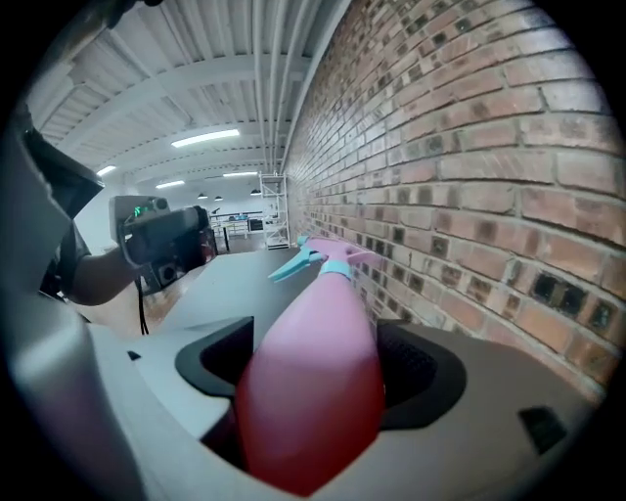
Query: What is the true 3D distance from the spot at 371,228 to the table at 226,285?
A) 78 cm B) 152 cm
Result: A)
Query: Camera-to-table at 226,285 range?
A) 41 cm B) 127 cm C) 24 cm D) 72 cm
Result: D)
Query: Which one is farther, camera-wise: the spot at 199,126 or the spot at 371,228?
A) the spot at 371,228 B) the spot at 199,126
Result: B)
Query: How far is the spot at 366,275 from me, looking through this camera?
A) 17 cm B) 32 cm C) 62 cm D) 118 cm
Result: C)
